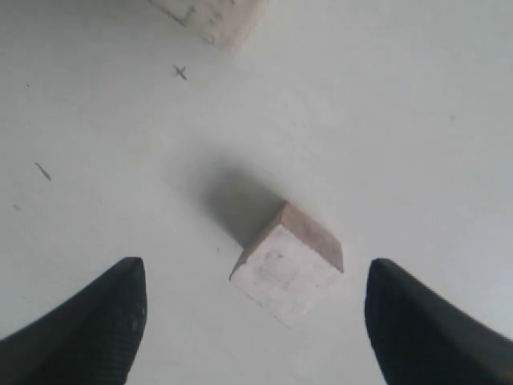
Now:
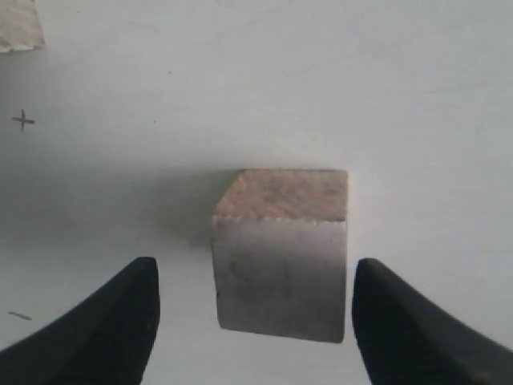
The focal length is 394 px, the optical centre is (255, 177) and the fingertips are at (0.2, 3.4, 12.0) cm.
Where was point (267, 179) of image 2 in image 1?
[302, 219]
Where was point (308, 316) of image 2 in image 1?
[285, 305]
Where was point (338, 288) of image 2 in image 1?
[314, 301]
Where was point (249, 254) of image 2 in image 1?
[281, 256]
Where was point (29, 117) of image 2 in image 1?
[185, 74]
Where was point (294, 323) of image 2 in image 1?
[274, 303]
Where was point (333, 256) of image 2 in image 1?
[323, 285]
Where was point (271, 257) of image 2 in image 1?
[292, 265]
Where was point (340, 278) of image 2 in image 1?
[318, 298]
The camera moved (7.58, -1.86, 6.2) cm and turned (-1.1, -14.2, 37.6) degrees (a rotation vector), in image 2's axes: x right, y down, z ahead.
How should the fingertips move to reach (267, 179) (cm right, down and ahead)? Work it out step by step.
Same point in image 1: (302, 219)
Lens distortion: small
Without the rotation = (302, 219) rotated by (1.1, 14.2, -37.6) degrees = (414, 142)
Shift in x = 414 − 267 = 147 px
Pixels from centre = 414 − 255 = 159 px
Depth = (focal length × move right − pixels from centre × move ahead) / shift = (394 × 7.58 − 159 × 6.2) / 147 = (2986.52 − 985.8) / 147 = 2000.72 / 147 = 13.6 cm
Right of the camera = (x − centre x) × depth / focal length = (267 − 255) × 13.6 / 394 = 0.4 cm
Down from the camera = (y − centre y) × depth / focal length = (179 − 177) × 13.6 / 394 = 0.1 cm
From the fingertips = (right, down, depth) − fingertips = (0.4, 0.1, 13.6) − (0.2, 3.4, 12.0) = (0.2, -3.3, 1.6) cm
If I closed now, would that point be between the fingertips? no
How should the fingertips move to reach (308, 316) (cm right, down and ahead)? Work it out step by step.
Same point in image 1: (285, 305)
Lens distortion: small
Without the rotation = (285, 305) rotated by (1.1, 14.2, -37.6) degrees = (456, 226)
Shift in x = 456 − 308 = 148 px
Pixels from centre = 456 − 255 = 201 px
Depth = (focal length × move right − pixels from centre × move ahead) / shift = (394 × 7.58 − 201 × 6.2) / 148 = (2986.52 − 1246.2) / 148 = 1740.32 / 148 = 11.8 cm
Right of the camera = (x − centre x) × depth / focal length = (308 − 255) × 11.8 / 394 = 1.6 cm
Down from the camera = (y − centre y) × depth / focal length = (316 − 177) × 11.8 / 394 = 4.2 cm
From the fingertips = (right, down, depth) − fingertips = (1.6, 4.2, 11.8) − (0.2, 3.4, 12.0) = (1.4, 0.8, -0.2) cm
If I closed now, would that point be between the fingertips? yes
